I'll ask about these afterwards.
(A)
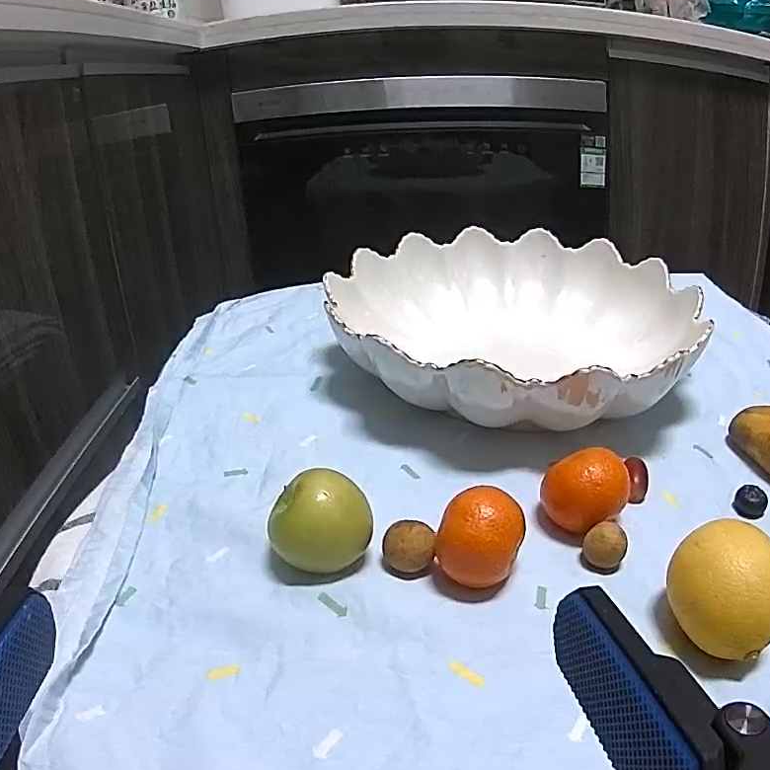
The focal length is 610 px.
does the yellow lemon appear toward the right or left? right
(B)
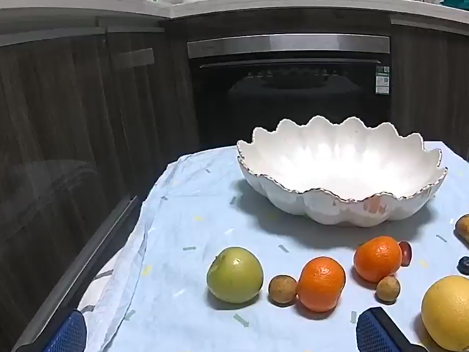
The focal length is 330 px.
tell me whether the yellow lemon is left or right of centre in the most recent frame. right
